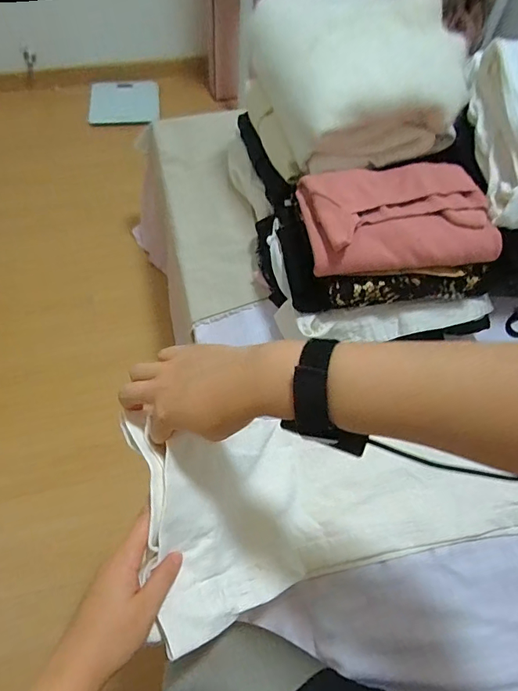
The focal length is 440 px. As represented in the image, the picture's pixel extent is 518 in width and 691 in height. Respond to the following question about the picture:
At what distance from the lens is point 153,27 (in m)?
1.790

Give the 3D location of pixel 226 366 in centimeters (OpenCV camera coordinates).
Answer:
(-2.5, 1.7, 33.7)

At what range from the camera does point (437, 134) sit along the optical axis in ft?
2.171

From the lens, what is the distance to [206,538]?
0.414 metres

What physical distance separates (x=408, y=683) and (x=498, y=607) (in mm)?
133

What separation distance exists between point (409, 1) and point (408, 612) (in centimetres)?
81.3

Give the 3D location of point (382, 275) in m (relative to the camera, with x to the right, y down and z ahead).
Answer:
(0.158, -0.089, 0.583)

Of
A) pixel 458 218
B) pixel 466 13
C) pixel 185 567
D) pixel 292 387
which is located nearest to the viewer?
pixel 292 387

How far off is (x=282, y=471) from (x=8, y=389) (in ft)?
2.913

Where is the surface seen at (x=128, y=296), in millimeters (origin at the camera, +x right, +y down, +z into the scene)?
(-376, -140, 1268)

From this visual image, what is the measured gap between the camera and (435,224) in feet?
1.911

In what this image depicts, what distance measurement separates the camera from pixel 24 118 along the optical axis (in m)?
1.707

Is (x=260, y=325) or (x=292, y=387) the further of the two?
(x=260, y=325)

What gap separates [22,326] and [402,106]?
3.461 feet

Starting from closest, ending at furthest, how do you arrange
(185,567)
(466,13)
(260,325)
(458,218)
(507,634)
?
(185,567) → (507,634) → (458,218) → (260,325) → (466,13)

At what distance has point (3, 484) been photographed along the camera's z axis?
104.0 centimetres

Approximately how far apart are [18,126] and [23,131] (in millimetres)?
23

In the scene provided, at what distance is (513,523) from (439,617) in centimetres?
14.4

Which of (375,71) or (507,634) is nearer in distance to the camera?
(507,634)

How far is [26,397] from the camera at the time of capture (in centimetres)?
112.8

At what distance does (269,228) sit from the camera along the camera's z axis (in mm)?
725

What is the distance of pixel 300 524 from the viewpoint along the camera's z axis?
0.544m
